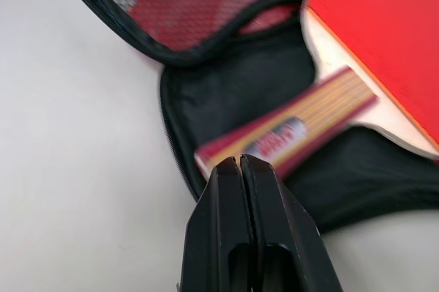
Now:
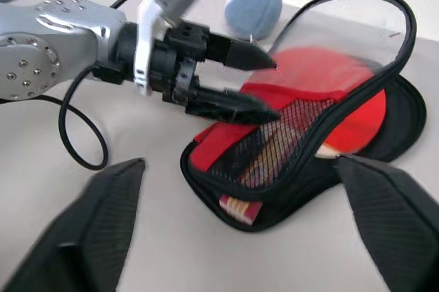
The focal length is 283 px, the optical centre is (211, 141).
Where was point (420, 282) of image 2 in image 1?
on the gripper
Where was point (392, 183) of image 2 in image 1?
on the gripper
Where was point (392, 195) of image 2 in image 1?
on the gripper
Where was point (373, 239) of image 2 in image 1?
on the gripper
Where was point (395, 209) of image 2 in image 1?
on the gripper
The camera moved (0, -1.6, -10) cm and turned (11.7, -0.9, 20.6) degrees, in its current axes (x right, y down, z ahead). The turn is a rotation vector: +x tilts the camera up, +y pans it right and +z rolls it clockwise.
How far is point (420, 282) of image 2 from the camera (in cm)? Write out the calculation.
In image 1: it moves with the camera, so can't triangulate
Depth by eye ≈ 6.3 cm
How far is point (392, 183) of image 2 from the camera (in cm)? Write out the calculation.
In image 1: it moves with the camera, so can't triangulate
Depth by eye ≈ 7.3 cm
